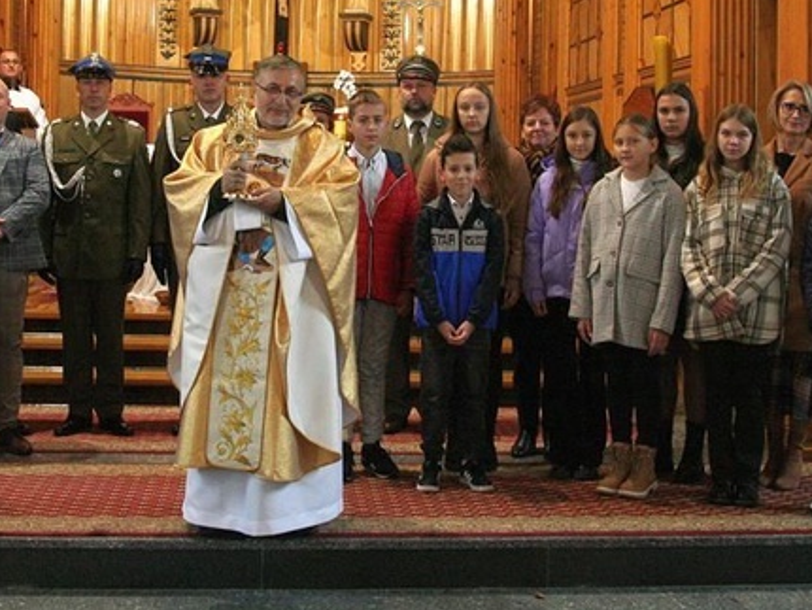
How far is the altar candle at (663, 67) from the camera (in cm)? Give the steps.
Edges: (660, 34), (663, 89)
True size ~ 33.8 cm
Size in the image = sqrt((663 - 660)**2 + (89 - 34)**2) = 55 px
Focal length ~ 1300 px
Depth = focal length * true size / size in the image = 1300 * 33.8 / 55 = 798.9 cm
